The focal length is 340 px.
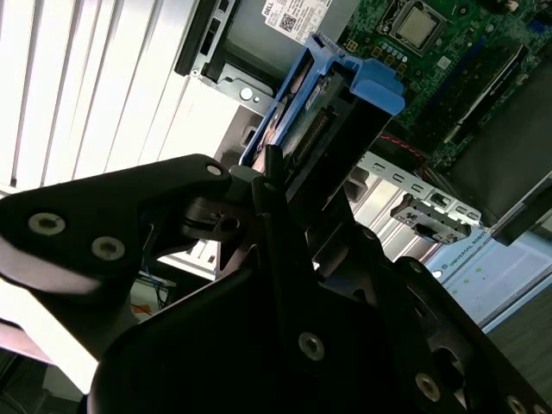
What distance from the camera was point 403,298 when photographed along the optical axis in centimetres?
9.2

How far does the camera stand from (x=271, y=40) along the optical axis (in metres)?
0.260

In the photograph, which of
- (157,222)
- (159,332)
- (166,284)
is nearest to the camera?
(159,332)

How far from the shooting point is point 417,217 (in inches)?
14.83

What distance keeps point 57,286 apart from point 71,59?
0.451 m

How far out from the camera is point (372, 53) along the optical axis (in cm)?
38.7

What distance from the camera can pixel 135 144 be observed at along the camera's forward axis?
47.4cm

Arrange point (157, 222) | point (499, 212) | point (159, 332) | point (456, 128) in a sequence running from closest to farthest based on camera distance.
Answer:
point (159, 332) < point (157, 222) < point (499, 212) < point (456, 128)

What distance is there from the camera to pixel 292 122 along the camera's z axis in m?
0.160

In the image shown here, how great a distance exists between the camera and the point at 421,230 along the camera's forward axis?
384 millimetres

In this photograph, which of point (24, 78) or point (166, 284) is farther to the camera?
point (166, 284)

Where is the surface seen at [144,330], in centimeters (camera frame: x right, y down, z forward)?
(-2.4, 2.3, 6.2)

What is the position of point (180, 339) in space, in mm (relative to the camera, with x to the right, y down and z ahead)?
(-18, 25, 63)

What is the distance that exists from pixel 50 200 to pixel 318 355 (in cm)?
6.5

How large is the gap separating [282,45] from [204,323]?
9.61 inches

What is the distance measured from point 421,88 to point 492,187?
5.66 inches

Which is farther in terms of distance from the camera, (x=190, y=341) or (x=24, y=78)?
(x=24, y=78)

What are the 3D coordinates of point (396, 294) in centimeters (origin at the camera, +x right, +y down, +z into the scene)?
(3.3, 2.4, 9.2)

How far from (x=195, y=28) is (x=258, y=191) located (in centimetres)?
18.8

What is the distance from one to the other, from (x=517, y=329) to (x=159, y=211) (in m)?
2.533

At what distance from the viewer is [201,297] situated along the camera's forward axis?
73 mm

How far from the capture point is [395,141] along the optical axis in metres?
0.295

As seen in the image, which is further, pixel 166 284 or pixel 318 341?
pixel 166 284
